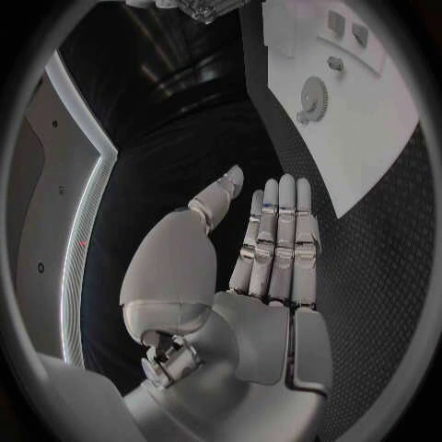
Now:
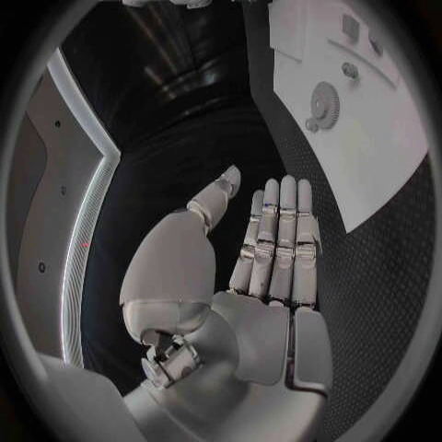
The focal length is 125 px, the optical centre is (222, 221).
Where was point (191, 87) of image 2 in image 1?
[187, 85]
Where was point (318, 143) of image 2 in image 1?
[309, 135]
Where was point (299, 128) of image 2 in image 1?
[292, 122]
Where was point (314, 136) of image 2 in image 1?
[305, 129]
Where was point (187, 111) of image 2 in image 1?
[183, 108]
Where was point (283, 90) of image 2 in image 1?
[276, 86]
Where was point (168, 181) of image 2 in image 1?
[165, 178]
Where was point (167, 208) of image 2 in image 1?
[166, 207]
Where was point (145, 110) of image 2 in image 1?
[141, 109]
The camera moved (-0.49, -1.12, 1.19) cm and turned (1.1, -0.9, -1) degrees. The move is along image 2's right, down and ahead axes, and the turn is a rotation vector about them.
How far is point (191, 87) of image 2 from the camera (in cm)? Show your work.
Same point in image 1: (187, 85)
Lens distortion: too large to triangulate
Depth by eye ≈ 92.6 cm
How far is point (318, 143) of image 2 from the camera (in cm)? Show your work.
Same point in image 1: (309, 135)
Lens distortion: too large to triangulate
Depth by eye ≈ 17.8 cm
